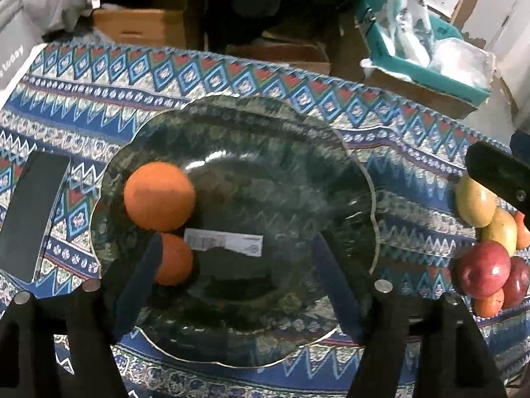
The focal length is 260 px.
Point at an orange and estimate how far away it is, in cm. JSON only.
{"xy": [158, 193], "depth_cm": 21.0}
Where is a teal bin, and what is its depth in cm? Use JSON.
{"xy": [371, 2], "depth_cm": 47.5}
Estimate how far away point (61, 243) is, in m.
0.228
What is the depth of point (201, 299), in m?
0.214
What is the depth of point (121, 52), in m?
0.327
